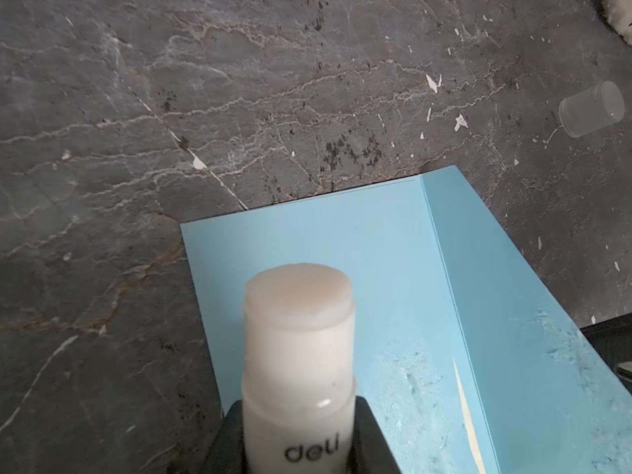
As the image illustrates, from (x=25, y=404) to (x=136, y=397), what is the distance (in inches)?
1.01

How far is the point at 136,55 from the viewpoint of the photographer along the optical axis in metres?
0.107

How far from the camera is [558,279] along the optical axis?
202mm

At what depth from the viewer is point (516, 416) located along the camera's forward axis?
15.9 cm

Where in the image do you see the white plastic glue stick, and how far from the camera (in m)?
(298, 363), 0.061 m

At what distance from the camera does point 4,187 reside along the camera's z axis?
86 millimetres

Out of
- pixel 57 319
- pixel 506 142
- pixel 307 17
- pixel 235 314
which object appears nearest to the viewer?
pixel 57 319

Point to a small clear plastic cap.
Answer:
(591,108)

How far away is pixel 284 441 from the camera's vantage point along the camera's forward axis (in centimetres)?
6.4

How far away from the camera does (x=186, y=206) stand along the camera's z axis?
0.355 feet

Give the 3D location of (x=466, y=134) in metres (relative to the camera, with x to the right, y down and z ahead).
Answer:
(0.079, -0.051, 0.181)

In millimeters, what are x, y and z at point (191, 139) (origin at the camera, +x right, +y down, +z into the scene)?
(-43, -31, 112)

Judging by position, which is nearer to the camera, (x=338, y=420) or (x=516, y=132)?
(x=338, y=420)

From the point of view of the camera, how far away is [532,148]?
0.209m

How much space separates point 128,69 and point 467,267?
6.27 inches

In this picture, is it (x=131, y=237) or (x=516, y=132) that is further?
(x=516, y=132)

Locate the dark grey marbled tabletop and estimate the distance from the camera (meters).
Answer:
(27, 155), 0.090 meters

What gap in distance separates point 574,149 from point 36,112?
0.955 ft

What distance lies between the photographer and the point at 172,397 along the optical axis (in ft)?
0.323

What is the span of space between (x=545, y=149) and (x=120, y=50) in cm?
23.4
